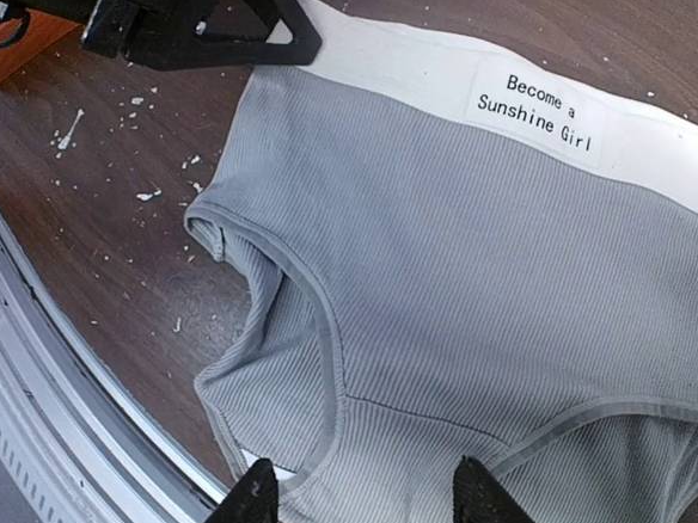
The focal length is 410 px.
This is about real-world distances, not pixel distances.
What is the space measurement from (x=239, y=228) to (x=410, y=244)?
0.078 metres

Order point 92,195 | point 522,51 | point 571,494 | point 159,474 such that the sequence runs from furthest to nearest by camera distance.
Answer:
point 92,195 > point 159,474 > point 522,51 > point 571,494

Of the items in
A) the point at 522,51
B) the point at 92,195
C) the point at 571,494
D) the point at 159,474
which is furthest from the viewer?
the point at 92,195

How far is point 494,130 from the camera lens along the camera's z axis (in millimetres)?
164

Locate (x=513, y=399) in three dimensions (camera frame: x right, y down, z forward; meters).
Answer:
(0.066, 0.055, 0.147)

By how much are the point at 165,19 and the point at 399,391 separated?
17.1cm

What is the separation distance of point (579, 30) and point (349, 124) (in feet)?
0.423

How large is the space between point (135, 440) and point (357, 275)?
0.159m

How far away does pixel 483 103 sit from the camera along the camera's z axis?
16.7 cm

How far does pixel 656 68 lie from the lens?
147mm

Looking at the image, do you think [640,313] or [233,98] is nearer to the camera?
[640,313]

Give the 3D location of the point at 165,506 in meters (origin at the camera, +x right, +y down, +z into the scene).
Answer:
(-0.101, 0.134, 0.179)

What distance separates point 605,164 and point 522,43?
7.1cm

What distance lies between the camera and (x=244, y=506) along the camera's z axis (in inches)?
2.71

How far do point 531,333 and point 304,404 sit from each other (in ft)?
0.328

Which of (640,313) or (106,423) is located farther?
(106,423)

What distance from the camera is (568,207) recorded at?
0.501ft

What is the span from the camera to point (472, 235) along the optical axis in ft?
0.529

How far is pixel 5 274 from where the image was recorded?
23.3 centimetres

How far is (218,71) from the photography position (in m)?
0.203

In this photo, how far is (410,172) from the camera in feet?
0.559

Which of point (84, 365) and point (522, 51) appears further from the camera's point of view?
point (84, 365)

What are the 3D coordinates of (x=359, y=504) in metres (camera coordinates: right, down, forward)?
(0.004, 0.107, 0.157)
